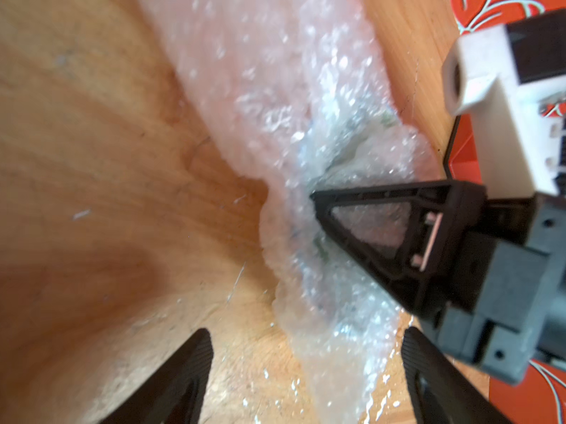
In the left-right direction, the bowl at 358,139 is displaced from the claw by 0.033 meters right.
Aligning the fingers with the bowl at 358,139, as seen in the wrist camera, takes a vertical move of 0.058 meters up.
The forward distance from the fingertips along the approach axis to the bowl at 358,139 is 0.079 meters.
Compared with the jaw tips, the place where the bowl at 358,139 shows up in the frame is higher.
